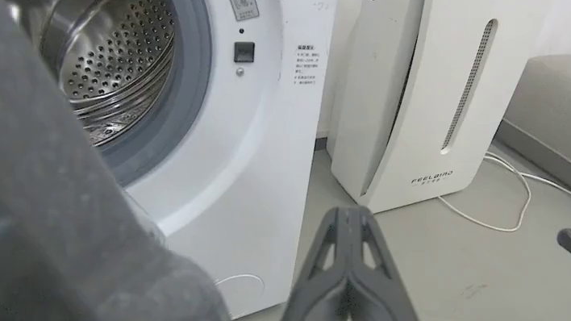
quick q: point (317, 52) under 90 centimetres from the cam?
yes
So how much further back is point (555, 44) than point (432, 7), then (cm)?
about 66.9 centimetres
For the log: distance between point (292, 127) and point (393, 232) (cm)?
about 53.4 centimetres
Point (555, 44) is how far from point (414, 81) (cm)?
about 99.4 centimetres
Could you figure out which of point (393, 232) and point (414, 81) is farther away?
point (393, 232)
I'd like the distance from the camera to point (339, 94). Report lengths in cm.
about 110.4 centimetres
